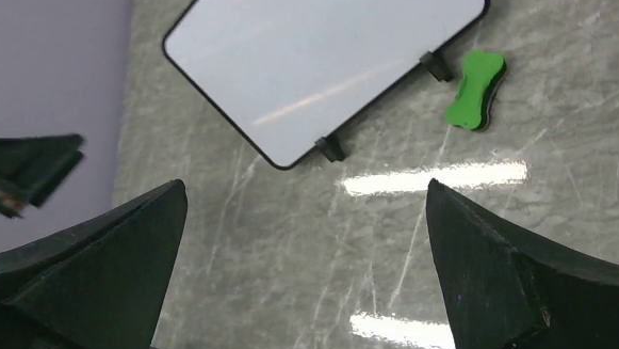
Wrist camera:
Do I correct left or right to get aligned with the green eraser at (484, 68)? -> For the green eraser at (484, 68), it's right.
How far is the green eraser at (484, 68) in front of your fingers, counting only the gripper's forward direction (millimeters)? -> Roughly 211 mm.
